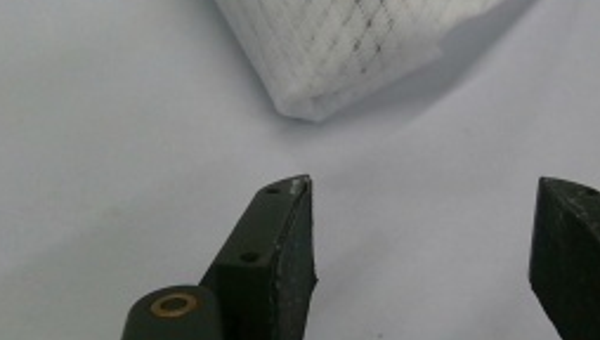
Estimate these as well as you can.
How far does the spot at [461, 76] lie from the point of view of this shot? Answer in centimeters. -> Approximately 18.0 centimeters.
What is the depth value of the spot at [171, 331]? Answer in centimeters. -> Approximately 6.8 centimeters.
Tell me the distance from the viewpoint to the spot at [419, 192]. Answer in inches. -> Approximately 6.3 inches.
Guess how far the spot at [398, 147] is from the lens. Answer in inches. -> Approximately 6.5 inches.
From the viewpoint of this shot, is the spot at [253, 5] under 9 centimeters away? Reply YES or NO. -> NO.
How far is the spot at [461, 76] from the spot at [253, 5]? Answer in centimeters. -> Approximately 7.6 centimeters.
